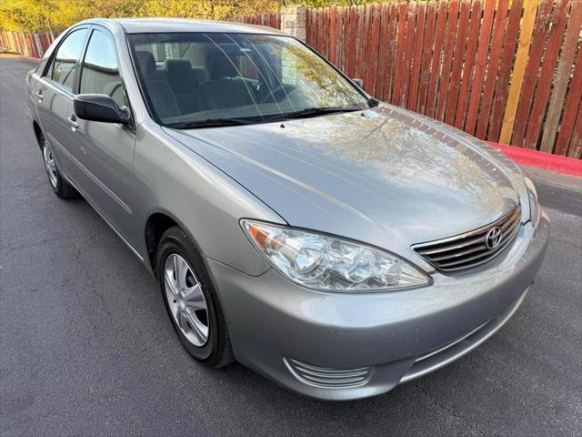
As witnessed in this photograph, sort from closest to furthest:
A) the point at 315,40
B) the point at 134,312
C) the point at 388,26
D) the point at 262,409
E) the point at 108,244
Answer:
1. the point at 262,409
2. the point at 134,312
3. the point at 108,244
4. the point at 388,26
5. the point at 315,40

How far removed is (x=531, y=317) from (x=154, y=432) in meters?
2.26

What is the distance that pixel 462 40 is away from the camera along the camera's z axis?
591 centimetres

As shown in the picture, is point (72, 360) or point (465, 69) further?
point (465, 69)

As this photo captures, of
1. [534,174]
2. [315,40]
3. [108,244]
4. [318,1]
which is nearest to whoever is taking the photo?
[108,244]

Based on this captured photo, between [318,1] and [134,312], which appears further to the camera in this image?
[318,1]

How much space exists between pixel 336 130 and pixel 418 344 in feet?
4.47

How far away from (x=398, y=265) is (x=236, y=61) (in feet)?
6.42

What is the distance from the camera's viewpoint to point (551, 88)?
17.5 feet

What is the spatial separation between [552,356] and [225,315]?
5.99 feet

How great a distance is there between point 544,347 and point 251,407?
1.67m

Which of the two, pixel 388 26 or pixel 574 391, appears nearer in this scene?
pixel 574 391

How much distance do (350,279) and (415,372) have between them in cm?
52

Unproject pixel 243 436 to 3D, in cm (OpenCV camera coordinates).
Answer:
(-21, 97, 185)

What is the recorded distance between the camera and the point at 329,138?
235 centimetres

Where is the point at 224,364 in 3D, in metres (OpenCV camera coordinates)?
(-0.33, 0.72, 2.05)

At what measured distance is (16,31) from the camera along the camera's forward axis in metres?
35.8

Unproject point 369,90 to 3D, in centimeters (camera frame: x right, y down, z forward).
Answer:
(143, -232, 757)

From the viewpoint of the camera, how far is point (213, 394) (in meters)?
2.07

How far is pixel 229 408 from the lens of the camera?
6.54 feet

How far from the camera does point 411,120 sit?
2.90 meters

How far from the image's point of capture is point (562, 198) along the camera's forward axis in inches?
173

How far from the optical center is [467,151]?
2.48m
